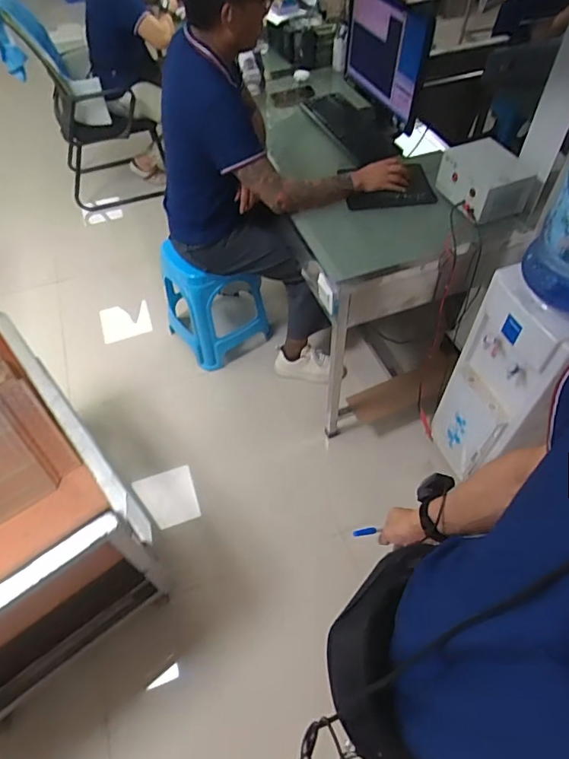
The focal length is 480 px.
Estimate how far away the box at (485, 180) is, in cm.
133.1
